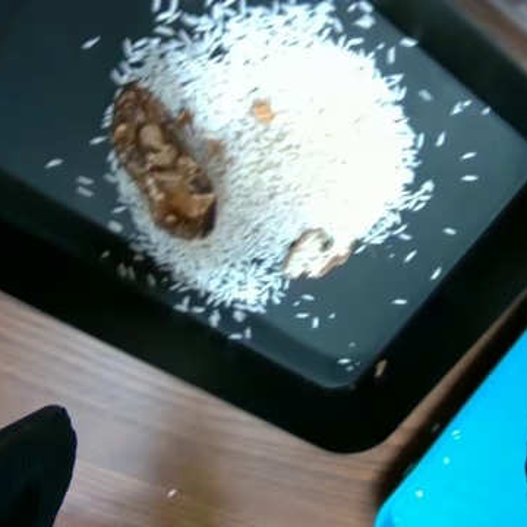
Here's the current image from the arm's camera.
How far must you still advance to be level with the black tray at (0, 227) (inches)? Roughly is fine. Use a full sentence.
The remaining forward travel before the fingers are even with the black tray at (0, 227) is 5 in.
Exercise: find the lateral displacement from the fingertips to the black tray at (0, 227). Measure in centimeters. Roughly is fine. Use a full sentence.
Laterally, the black tray at (0, 227) lies away from the gripper tips by 14 cm left.
